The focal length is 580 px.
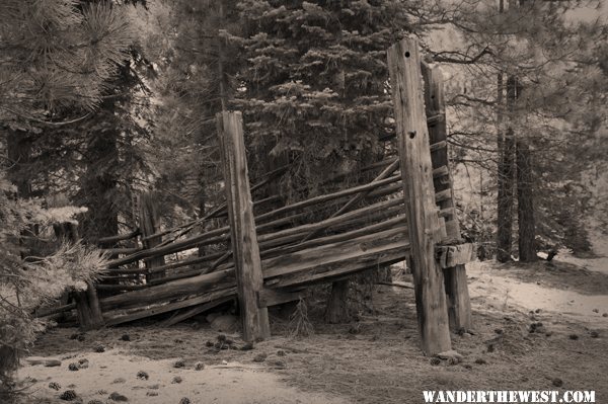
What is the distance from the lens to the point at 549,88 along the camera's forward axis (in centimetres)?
999

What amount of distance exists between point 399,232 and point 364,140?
5.75ft

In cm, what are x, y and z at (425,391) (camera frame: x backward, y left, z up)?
(-506, -105, -165)

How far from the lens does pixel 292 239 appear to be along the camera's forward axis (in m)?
7.67

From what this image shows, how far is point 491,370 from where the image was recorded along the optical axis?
583 centimetres

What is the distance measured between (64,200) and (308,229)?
2915 mm

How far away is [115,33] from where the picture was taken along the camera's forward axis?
13.7 feet

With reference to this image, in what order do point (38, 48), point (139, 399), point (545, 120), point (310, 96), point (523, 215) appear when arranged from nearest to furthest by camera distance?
point (38, 48) < point (139, 399) < point (310, 96) < point (545, 120) < point (523, 215)

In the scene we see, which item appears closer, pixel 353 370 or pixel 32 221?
pixel 32 221

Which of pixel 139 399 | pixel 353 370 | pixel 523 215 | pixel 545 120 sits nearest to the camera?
pixel 139 399

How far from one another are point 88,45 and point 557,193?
1508cm

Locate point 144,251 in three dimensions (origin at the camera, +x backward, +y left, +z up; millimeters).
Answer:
(-8070, 2210, -688)

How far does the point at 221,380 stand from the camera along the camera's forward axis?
536cm

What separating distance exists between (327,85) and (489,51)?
319 centimetres

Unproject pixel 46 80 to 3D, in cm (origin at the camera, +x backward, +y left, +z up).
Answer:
(-413, 183, 86)

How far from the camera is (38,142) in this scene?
8883mm

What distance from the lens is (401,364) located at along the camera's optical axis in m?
6.02

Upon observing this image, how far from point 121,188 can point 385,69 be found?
4.49m

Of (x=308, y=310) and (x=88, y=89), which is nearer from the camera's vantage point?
(x=88, y=89)

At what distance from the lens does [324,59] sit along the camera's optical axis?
25.7 ft

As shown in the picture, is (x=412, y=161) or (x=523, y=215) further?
(x=523, y=215)

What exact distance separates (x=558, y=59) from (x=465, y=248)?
16.0ft

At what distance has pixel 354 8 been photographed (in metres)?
7.75
